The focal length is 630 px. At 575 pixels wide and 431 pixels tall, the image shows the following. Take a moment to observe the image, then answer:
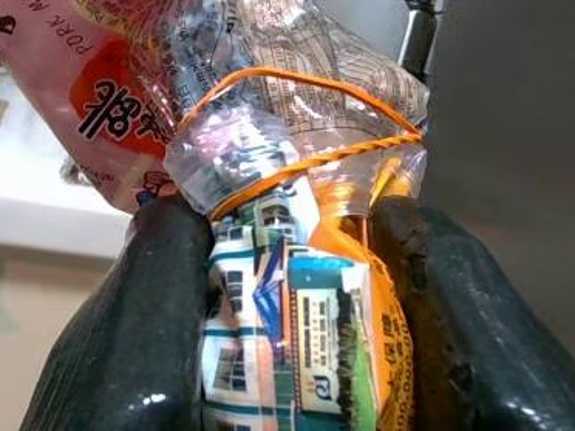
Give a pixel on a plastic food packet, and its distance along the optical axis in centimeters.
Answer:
[209,96], 9.2 centimeters

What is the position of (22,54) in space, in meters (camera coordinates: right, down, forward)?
(-0.046, -0.028, 0.103)

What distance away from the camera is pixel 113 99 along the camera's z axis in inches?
4.11

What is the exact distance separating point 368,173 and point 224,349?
1.39 inches

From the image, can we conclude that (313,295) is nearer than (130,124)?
Yes

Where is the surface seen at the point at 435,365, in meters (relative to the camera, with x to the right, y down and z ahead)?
(0.015, 0.015, 0.066)

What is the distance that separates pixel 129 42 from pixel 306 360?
0.060m

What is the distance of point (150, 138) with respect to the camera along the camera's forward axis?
106mm

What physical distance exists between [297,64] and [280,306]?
0.143 ft

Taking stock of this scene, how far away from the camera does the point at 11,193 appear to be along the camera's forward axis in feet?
1.328

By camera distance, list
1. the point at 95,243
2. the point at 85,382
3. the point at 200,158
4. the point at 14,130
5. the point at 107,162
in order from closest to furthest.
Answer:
the point at 85,382, the point at 200,158, the point at 107,162, the point at 95,243, the point at 14,130

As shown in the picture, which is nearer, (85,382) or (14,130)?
(85,382)

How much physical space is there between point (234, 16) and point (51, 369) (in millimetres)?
58

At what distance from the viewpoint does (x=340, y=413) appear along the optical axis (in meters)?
0.066

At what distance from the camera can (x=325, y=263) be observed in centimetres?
7.1

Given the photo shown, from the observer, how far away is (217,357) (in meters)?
0.068

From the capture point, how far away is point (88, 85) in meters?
0.104

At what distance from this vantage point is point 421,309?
7.0 cm
